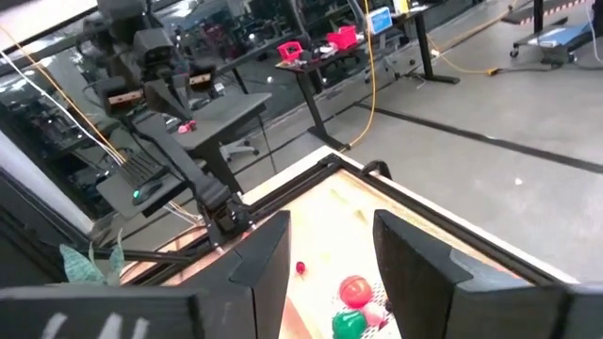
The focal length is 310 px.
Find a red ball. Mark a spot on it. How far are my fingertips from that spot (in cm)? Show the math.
Where the fingertips would meet: at (337, 222), depth ~ 10.9 cm
Red ball: at (354, 288), depth ~ 51.2 cm
Forward = object depth - fingertip depth = 51.2 - 10.9 = 40.3 cm
Right of the fingertips ~ 6.8 cm
Down from the fingertips ~ 18.0 cm
Straight-line distance = sqrt(forward**2 + right**2 + down**2) = sqrt(40.3**2 + 6.8**2 + 18.0**2) = 44.7 cm
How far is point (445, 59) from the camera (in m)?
3.632
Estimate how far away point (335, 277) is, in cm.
60.4
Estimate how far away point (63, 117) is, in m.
3.241
